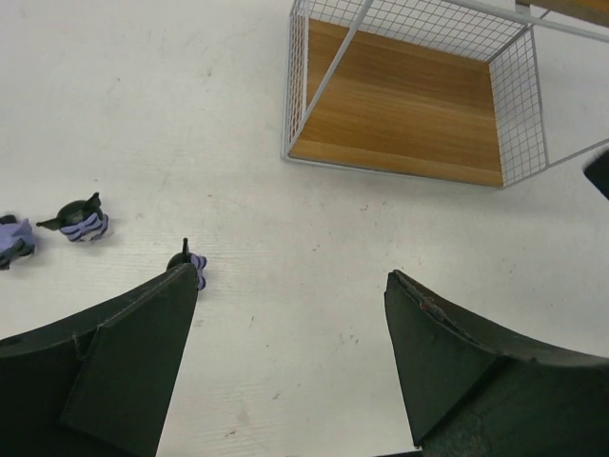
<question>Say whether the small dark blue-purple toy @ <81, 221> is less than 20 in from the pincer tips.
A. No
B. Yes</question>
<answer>B. Yes</answer>
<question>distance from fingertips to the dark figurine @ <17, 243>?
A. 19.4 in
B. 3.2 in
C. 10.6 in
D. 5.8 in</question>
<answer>C. 10.6 in</answer>
